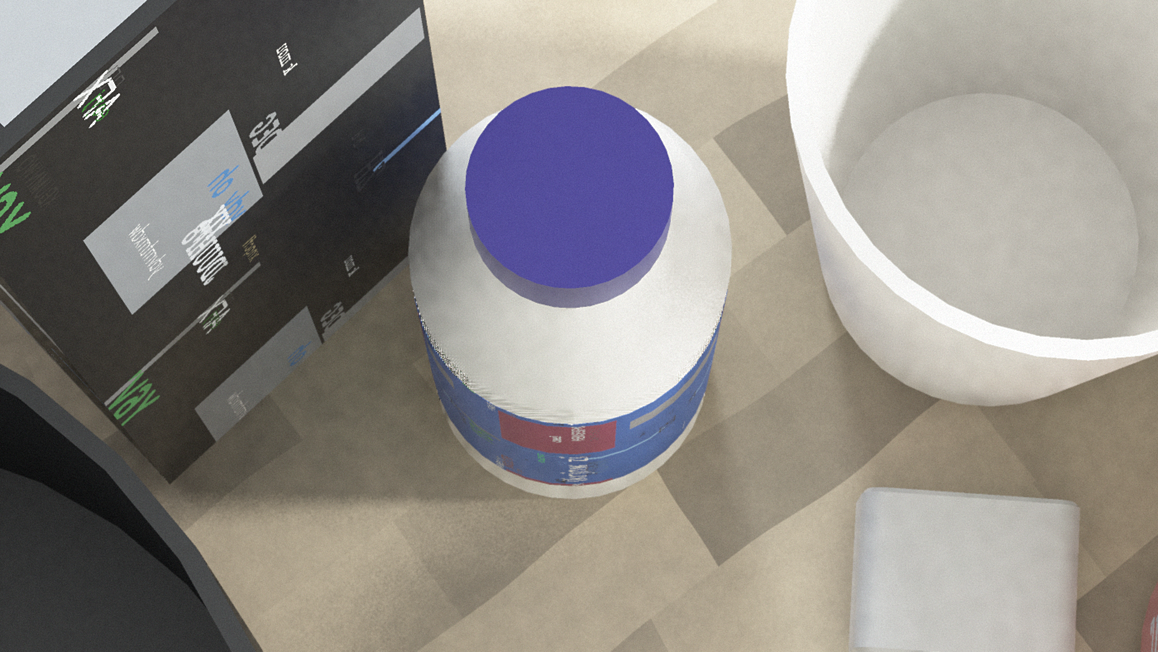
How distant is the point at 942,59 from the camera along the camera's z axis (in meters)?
0.55

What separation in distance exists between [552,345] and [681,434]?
93 mm

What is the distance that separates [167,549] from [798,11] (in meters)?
0.13

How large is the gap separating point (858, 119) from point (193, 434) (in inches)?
5.16

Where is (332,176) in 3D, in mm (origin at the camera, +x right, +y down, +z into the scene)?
(-38, -23, 478)

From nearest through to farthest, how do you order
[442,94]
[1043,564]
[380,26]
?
1. [380,26]
2. [1043,564]
3. [442,94]

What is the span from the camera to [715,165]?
57.0cm

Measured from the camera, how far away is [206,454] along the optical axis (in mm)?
559

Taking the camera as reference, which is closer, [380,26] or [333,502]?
[380,26]

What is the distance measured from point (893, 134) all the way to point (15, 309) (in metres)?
0.17

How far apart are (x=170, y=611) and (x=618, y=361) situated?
12.5 cm

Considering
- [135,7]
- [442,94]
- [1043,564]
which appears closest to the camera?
[135,7]

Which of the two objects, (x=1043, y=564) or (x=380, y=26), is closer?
(x=380, y=26)

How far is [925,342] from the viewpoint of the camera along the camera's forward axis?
48.6 centimetres

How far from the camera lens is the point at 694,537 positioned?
556 mm

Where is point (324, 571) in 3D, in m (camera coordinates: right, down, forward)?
(-0.046, 0.044, 0.554)

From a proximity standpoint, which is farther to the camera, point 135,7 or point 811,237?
point 811,237

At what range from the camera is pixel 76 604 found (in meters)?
0.55

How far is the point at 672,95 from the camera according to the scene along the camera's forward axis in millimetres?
573

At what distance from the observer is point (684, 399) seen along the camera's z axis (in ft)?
1.67

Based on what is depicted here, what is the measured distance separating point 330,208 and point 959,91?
0.14 metres

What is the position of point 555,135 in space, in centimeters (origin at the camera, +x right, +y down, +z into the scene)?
(-0.3, -2.7, 44.0)

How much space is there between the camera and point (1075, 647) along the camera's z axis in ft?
1.81
